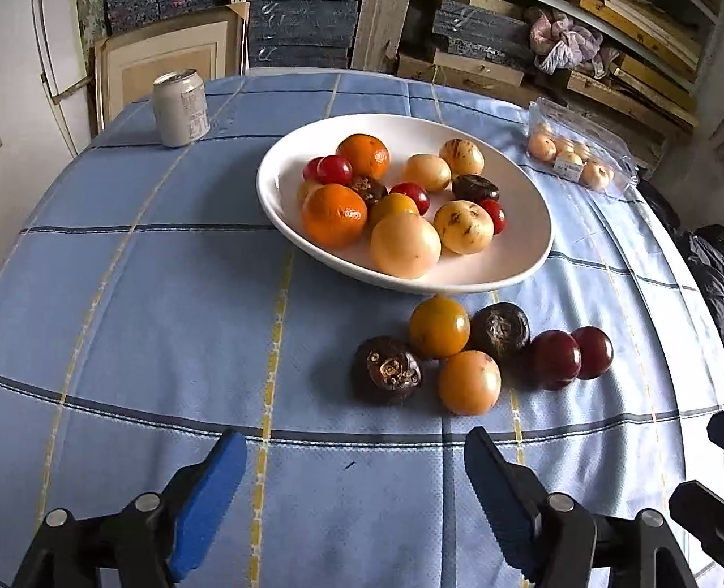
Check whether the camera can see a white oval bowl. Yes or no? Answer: yes
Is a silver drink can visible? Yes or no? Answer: yes
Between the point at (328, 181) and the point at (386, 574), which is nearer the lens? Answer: the point at (386, 574)
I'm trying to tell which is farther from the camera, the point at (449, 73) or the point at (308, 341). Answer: the point at (449, 73)
